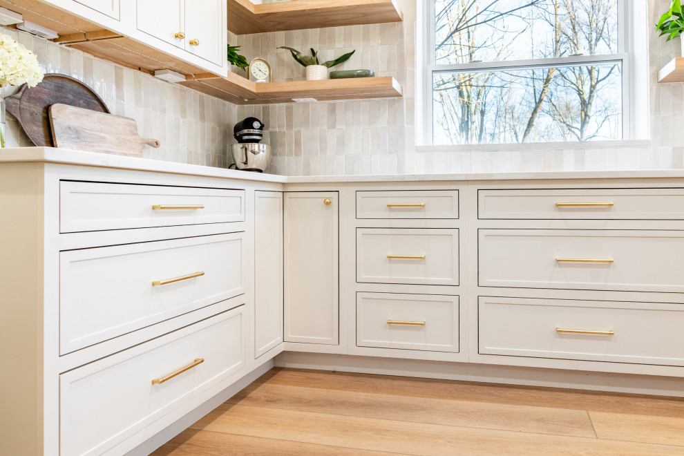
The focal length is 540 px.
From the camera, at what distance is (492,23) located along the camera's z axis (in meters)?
2.99

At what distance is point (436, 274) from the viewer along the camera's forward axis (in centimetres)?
229

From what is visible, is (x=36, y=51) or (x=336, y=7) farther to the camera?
(x=336, y=7)

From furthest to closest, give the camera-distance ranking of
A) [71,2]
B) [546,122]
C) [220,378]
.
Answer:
[546,122]
[220,378]
[71,2]

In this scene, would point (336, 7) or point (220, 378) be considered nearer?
point (220, 378)

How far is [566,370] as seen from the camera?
2242 millimetres

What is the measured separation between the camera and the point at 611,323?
213 cm

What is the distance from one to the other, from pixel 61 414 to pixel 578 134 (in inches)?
105

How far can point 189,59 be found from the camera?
2148 mm

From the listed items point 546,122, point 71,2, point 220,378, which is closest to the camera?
point 71,2

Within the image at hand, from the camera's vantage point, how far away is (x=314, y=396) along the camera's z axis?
2162mm

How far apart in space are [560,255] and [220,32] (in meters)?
1.74

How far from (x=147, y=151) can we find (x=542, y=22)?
7.12ft

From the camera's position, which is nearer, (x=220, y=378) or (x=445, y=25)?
(x=220, y=378)

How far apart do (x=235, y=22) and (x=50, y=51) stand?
1307 mm

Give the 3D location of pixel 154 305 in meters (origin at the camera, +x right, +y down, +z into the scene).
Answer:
(-0.54, 0.22, 1.54)

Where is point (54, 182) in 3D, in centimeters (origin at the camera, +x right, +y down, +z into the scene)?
(-63, -10, 118)

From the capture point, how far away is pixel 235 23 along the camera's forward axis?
2955mm

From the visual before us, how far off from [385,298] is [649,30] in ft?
6.15

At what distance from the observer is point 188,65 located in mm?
2213

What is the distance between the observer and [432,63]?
3.06m

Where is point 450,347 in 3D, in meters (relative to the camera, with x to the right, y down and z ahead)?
(0.46, 0.51, 2.29)

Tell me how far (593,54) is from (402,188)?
1.42 m
